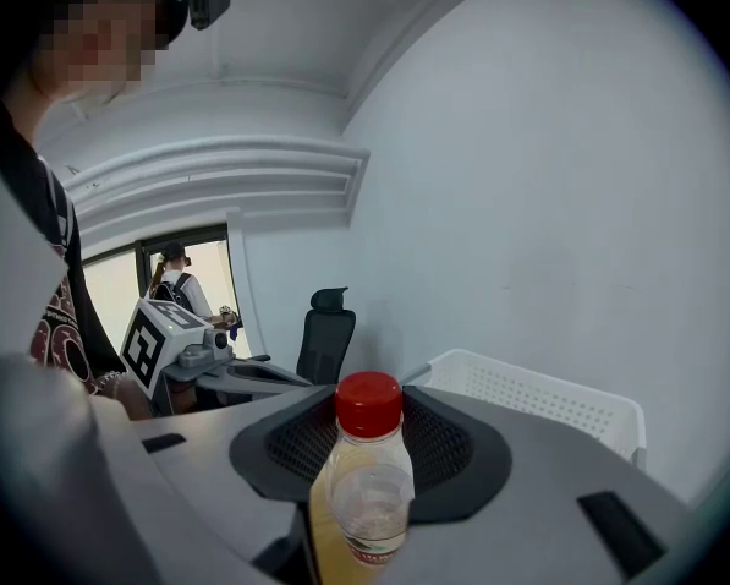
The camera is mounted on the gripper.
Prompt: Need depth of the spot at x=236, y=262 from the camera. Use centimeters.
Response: ~131.3 cm

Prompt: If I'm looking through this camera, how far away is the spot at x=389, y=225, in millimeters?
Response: ~1239 mm

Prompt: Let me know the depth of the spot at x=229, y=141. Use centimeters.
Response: ~83.3 cm

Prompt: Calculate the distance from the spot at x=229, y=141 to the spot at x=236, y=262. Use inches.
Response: ~34.6 in

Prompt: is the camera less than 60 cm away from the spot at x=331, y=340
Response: no

